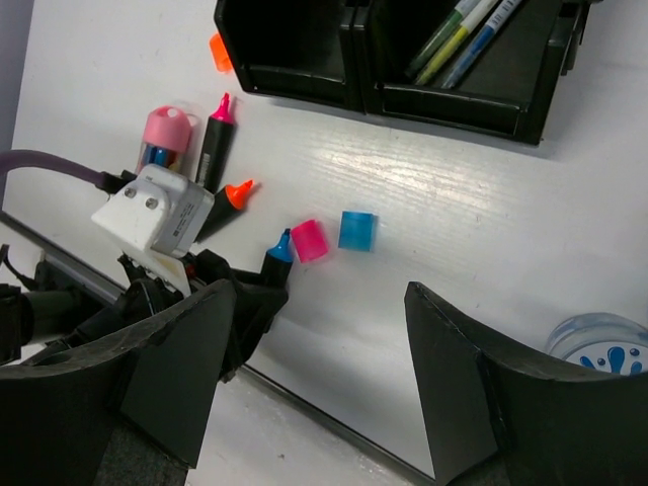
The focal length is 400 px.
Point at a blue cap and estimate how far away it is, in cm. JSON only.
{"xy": [358, 225], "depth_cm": 31.6}
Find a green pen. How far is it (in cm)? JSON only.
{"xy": [430, 48], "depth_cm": 28.5}
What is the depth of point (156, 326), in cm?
9.6
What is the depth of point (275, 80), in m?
0.32
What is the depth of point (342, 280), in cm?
33.3
